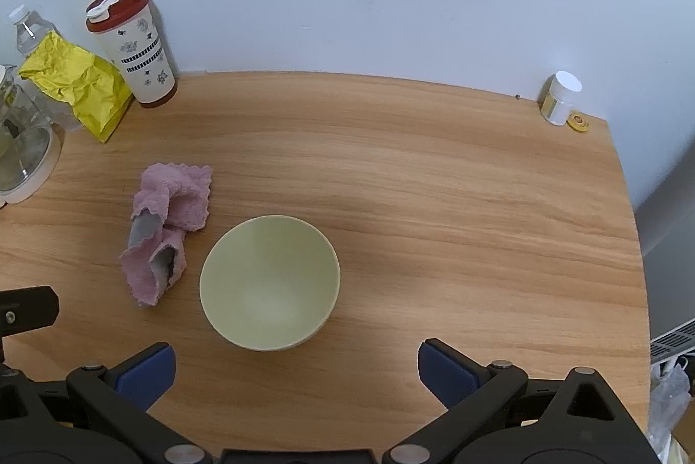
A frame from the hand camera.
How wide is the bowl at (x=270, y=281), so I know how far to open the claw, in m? About 0.114 metres across.
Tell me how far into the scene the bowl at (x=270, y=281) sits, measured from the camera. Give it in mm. It's 331 millimetres away.
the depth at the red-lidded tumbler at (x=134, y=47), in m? 0.401 metres from the camera.
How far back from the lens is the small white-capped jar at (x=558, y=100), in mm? The depth is 375 millimetres.
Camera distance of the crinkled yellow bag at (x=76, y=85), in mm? 423 millimetres.
